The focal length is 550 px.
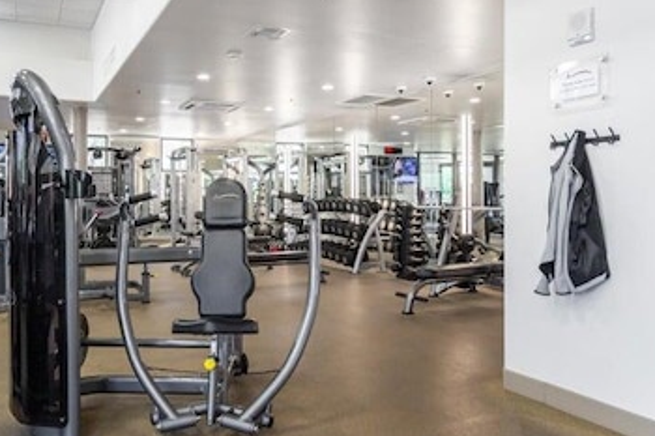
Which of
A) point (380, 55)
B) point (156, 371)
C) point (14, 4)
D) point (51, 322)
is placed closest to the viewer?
point (51, 322)

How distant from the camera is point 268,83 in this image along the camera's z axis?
27.9ft

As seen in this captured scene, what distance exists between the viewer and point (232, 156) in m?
10.8

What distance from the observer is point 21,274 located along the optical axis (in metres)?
2.62

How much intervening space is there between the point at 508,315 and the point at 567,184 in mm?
954

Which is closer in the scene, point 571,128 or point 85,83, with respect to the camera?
point 571,128

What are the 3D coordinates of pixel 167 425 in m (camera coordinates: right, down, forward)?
(-0.80, 1.02, 2.67)

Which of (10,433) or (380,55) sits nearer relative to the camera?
(10,433)

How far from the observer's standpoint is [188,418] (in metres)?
2.73

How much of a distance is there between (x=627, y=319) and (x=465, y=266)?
10.9 ft

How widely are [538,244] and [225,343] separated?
1.91 meters

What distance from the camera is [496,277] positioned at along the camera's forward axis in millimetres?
6938

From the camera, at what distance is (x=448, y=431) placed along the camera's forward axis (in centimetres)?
297

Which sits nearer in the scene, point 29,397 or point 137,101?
point 29,397

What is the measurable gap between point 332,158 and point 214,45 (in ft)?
18.2

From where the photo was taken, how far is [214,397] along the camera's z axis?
279 cm

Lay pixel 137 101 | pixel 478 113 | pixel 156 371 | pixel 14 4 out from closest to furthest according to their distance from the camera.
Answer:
pixel 156 371 < pixel 14 4 < pixel 137 101 < pixel 478 113

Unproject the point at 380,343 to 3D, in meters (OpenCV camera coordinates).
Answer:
(0.42, 1.03, 4.71)

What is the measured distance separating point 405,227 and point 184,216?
13.0 feet

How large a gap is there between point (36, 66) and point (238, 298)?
26.9ft

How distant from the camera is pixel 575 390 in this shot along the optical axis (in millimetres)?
3234

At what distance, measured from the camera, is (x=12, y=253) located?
8.93 ft

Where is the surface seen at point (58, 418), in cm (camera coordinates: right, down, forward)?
(-128, 95, 251)
